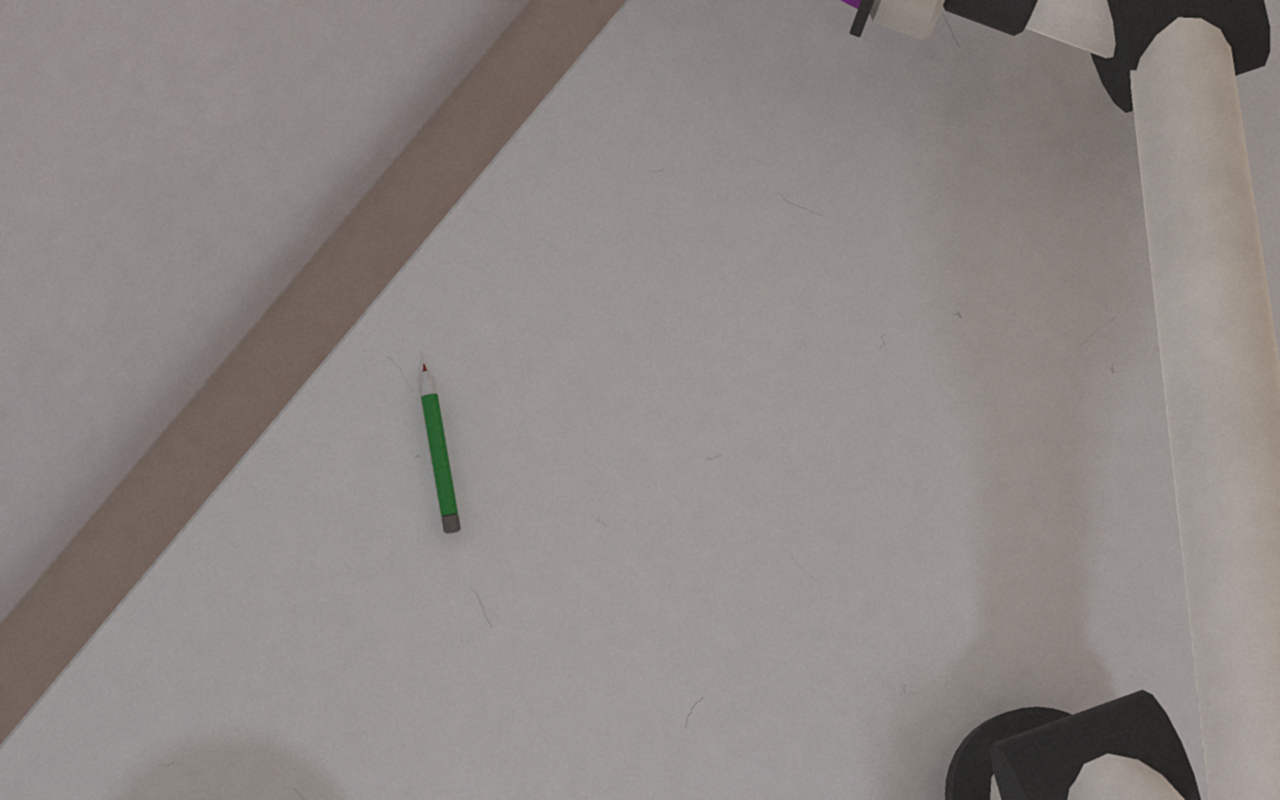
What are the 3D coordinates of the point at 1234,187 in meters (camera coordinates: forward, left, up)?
(1.029, -0.266, 0.095)

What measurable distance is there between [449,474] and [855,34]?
29.9cm

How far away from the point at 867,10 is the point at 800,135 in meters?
0.107

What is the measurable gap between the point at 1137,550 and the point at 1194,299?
0.218 m

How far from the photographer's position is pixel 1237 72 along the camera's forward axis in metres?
1.128

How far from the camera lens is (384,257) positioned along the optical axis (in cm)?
135.8

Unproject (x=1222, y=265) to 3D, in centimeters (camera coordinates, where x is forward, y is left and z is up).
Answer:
(99.3, -25.2, 5.8)

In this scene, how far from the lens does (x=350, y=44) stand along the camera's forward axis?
3.451ft

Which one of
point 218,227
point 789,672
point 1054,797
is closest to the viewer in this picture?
point 1054,797

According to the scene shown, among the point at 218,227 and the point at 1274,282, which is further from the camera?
the point at 1274,282

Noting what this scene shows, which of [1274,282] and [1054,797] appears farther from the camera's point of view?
[1274,282]

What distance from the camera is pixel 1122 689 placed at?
45.40 inches

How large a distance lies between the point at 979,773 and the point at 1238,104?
342 millimetres

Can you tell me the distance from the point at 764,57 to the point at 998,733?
0.373m

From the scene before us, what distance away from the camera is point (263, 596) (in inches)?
45.58

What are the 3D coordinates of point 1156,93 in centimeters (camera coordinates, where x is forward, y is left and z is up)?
(107.8, -24.2, 14.4)

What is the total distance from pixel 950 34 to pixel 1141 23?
139 millimetres

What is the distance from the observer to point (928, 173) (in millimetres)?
1203

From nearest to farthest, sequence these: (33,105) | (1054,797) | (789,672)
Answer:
(33,105), (1054,797), (789,672)

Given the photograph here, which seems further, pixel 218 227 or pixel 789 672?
pixel 789 672

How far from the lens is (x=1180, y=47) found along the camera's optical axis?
1089 mm

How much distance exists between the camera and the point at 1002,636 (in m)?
1.157

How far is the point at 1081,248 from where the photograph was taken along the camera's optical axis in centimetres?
119.6
